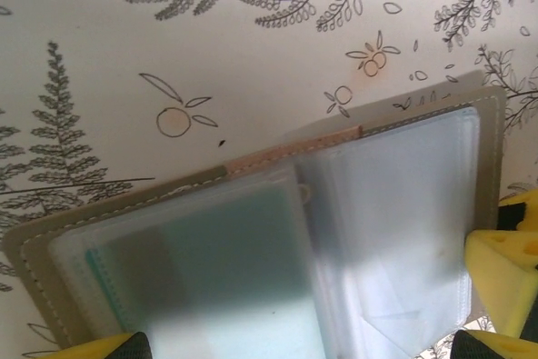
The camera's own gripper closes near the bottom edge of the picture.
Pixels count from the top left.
Along the gripper's axis, how far is the peach strip at (291, 153) ahead of the jaws?
3.7 cm
Along the gripper's axis, how far is the teal credit card at (245, 309) ahead of the jaws?
1.5 cm
Along the gripper's axis, how far is the card holder at (445, 109) ahead of the jaws?
5.9 cm
Before grasping the teal credit card at (245, 309), does the gripper need to go left? Write 1 for yes and 0 for no.
1
Does the hand's line of travel pass the card holder at (445, 109) at a distance of 4.4 cm or less? Write 1 for yes and 0 for no.
0
